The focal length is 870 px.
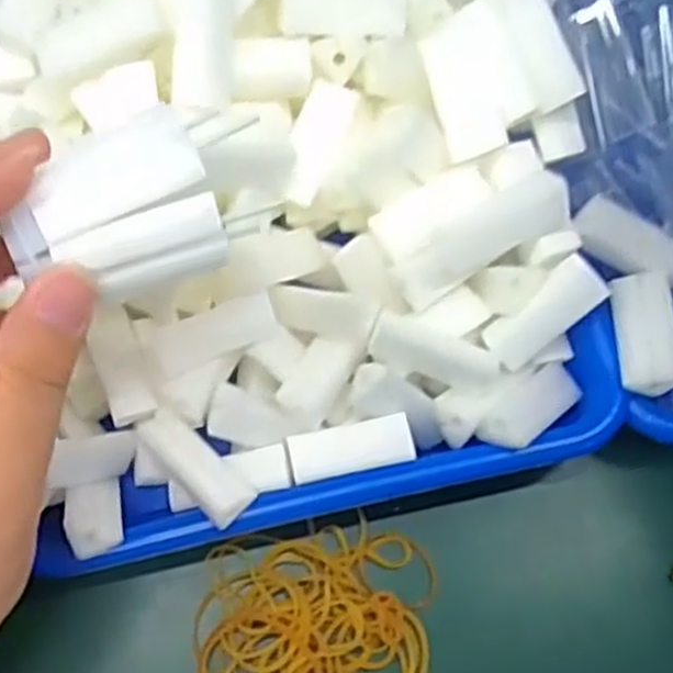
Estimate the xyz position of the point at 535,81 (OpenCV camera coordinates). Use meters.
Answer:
(0.071, -0.091, 0.333)

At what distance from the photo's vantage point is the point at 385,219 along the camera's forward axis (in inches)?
13.08

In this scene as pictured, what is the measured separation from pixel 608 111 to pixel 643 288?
84mm

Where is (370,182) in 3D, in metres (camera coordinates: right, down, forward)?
(0.012, -0.055, 0.326)

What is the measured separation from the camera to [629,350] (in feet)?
1.101

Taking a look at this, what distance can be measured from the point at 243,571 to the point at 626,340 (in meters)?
0.169

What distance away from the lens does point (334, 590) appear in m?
0.319

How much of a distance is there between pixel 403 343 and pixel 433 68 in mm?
98

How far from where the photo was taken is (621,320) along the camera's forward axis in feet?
1.122

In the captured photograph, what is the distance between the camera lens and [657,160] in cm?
38.4

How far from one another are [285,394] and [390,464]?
0.151ft

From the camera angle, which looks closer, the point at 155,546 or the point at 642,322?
the point at 155,546

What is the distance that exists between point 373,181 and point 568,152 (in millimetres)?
80

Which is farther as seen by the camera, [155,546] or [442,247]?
[442,247]

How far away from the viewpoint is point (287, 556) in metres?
0.328

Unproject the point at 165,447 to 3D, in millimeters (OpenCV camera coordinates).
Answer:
(-60, 39, 299)

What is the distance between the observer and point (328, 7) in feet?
1.108

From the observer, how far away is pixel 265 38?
0.318 meters

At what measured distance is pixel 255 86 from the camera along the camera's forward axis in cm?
31.7

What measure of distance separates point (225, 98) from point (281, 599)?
0.596 feet
